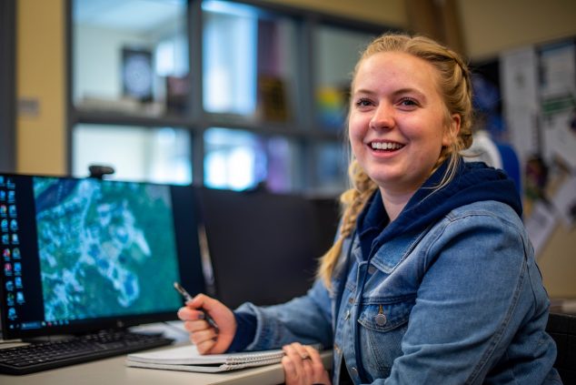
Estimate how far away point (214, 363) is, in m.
1.257
